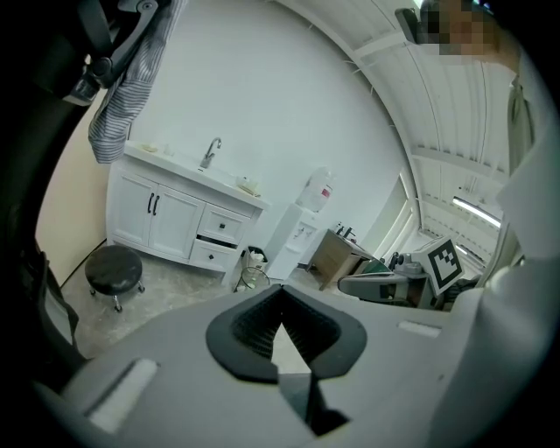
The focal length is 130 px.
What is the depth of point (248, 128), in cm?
97.0
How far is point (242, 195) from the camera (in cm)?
71.6
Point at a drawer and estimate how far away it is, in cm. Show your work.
Pixel: (220, 224)
Opposite edges: (201, 218), (243, 232)
Span in pixels = sqrt((243 - 201)^2 + (232 - 218)^2) = 44 px
Physical span ≈ 28.2 cm
Distance = focal length * physical span / span in pixels = 130 * 28.2 / 44 = 83.3 cm
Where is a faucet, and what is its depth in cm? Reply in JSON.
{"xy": [208, 156], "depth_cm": 88.5}
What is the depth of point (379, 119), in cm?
136.5
